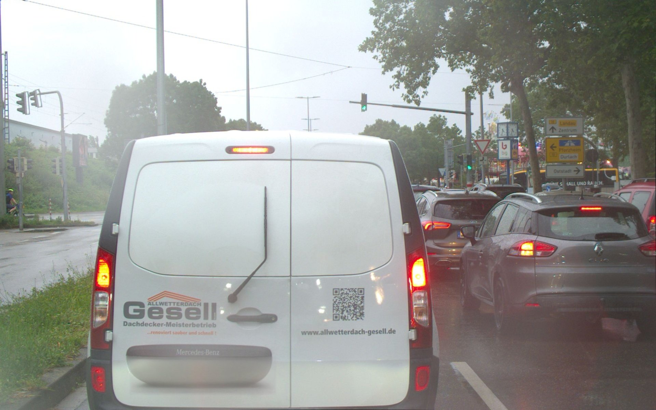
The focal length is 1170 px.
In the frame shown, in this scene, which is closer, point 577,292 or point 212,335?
point 212,335

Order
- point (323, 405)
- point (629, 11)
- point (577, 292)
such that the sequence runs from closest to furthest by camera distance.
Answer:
point (323, 405)
point (577, 292)
point (629, 11)

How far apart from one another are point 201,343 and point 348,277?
2.47ft

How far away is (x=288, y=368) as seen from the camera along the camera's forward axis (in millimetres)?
5460

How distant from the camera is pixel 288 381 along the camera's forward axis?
5.45 metres

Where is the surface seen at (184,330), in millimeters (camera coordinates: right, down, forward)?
(-662, 604, 5482)

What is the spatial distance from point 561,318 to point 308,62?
6893 millimetres

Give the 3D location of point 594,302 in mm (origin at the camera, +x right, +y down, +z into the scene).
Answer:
(2600, 978, 11329)

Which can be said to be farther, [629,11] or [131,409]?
[629,11]

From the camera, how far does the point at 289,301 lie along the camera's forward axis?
547cm

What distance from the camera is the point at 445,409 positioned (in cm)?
542

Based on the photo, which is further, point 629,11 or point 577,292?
point 629,11

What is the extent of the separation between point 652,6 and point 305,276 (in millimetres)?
25138

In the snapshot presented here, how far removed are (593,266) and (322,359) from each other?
6.45 m

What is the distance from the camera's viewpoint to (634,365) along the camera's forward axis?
11.1 m

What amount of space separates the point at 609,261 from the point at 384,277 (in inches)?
249

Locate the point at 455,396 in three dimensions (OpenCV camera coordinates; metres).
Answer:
(0.60, 0.91, 5.47)

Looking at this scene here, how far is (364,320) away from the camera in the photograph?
548cm

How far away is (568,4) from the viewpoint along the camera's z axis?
122 ft

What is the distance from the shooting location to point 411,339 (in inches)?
216

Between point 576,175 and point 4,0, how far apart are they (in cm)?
2662

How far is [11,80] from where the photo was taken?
5256 cm

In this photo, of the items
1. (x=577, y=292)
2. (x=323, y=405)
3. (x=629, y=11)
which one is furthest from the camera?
(x=629, y=11)
